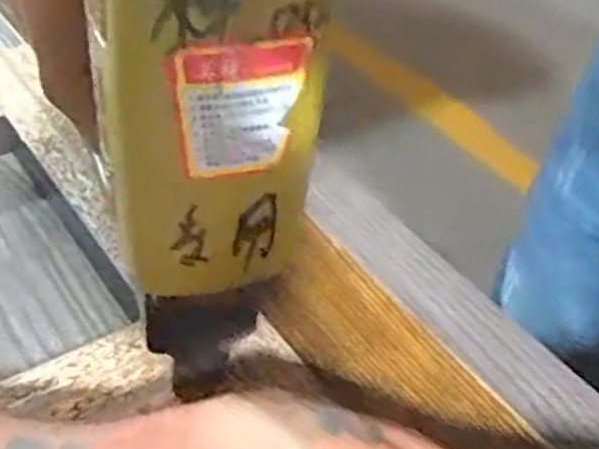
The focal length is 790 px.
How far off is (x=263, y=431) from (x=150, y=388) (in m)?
0.073

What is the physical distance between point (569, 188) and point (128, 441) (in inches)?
17.41

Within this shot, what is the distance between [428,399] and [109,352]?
9.7 cm

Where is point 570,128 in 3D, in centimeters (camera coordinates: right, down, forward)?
(17.3, -6.2, 53.6)

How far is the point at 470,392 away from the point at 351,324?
0.040m

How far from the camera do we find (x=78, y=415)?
8.47 inches

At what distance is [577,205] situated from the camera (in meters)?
0.542

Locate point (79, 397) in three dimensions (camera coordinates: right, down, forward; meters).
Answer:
(-0.063, 0.049, 0.218)

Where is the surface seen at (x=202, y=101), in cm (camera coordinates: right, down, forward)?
(-1.8, -2.3, 14.4)

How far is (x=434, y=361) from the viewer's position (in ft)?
0.822

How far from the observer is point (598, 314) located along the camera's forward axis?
0.566 m

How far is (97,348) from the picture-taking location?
232mm

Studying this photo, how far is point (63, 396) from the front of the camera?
0.218 meters

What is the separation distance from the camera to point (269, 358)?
236mm

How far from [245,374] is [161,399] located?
0.026 metres

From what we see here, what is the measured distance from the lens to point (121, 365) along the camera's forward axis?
22.9 centimetres

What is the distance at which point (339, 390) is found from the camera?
239mm
